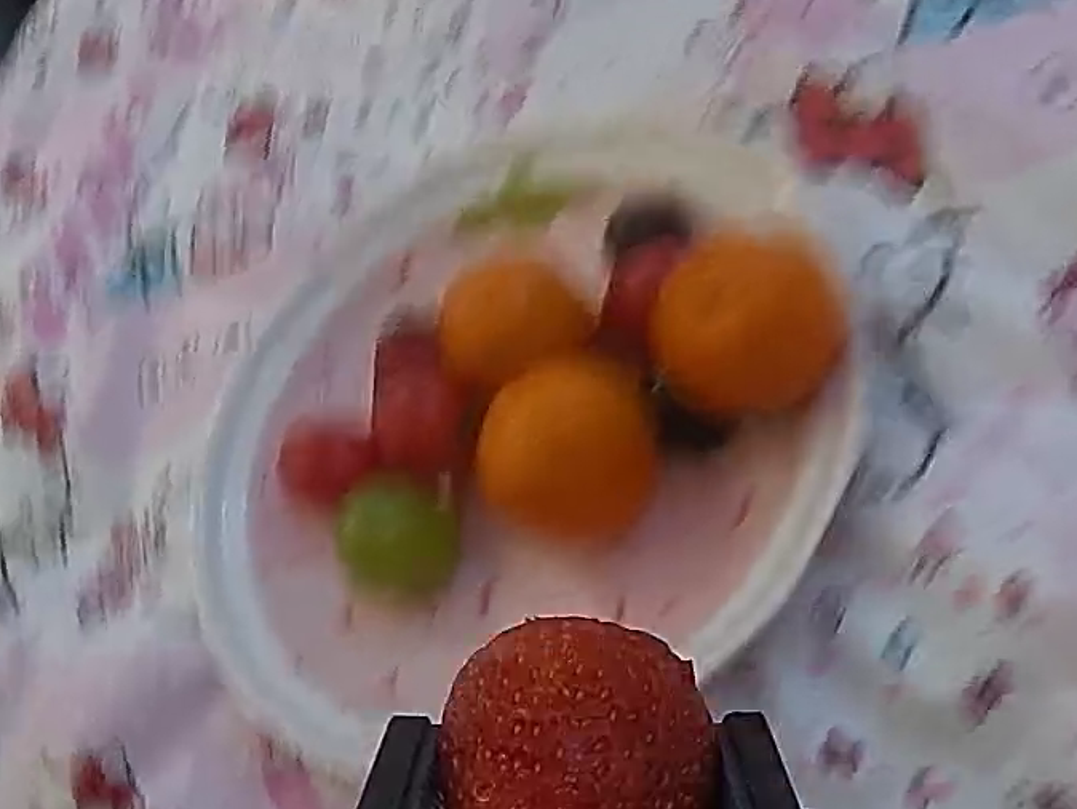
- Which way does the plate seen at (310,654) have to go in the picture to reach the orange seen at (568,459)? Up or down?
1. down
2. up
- 2
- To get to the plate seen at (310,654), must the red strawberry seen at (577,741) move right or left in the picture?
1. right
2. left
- 2
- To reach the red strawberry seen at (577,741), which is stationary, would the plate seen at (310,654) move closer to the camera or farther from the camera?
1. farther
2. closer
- 2
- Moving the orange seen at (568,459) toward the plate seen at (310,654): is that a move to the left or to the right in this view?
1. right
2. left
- 2
